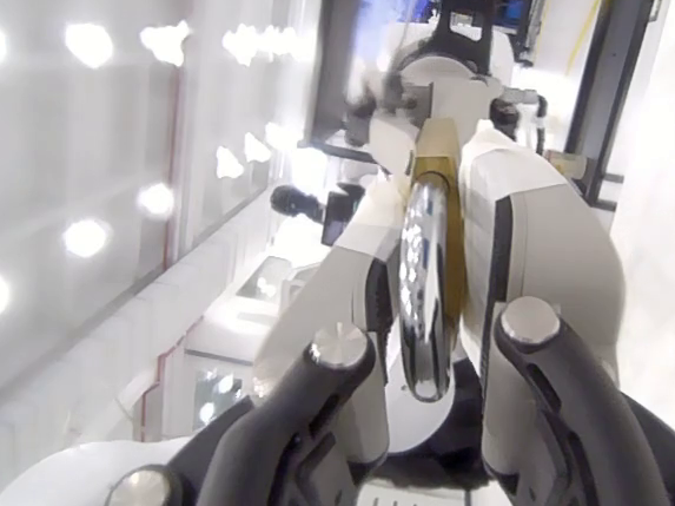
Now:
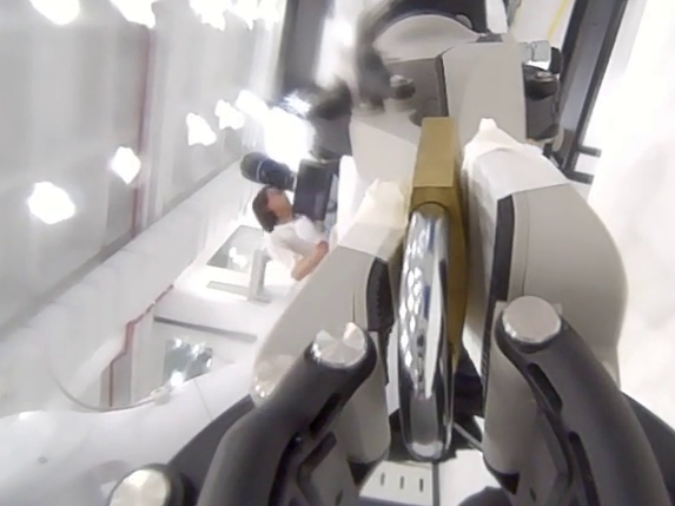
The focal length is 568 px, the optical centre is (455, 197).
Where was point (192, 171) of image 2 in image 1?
[221, 204]
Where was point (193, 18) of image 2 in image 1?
[222, 55]
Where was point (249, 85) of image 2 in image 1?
[275, 118]
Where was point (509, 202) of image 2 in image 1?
moved
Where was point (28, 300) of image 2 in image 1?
[63, 333]
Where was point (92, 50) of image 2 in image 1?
[125, 89]
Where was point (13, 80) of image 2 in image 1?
[50, 120]
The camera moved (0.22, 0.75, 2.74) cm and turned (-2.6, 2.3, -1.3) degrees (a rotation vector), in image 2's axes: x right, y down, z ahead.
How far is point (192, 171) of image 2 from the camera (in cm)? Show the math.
In image 1: (221, 204)
Lens distortion: small
With the camera's turn undone = (221, 204) rotated by (2.6, -2.3, 1.3) degrees = (194, 172)
Disparity in x = 194 - 192 = 2 px, too small to triangulate
Depth: about 556.7 cm
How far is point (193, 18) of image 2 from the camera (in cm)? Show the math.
In image 1: (222, 55)
Lens distortion: small
With the camera's turn undone = (222, 55) rotated by (2.6, -2.3, 1.3) degrees = (195, 19)
Disparity in x = 195 - 193 = 2 px, too small to triangulate
Depth: about 495.4 cm
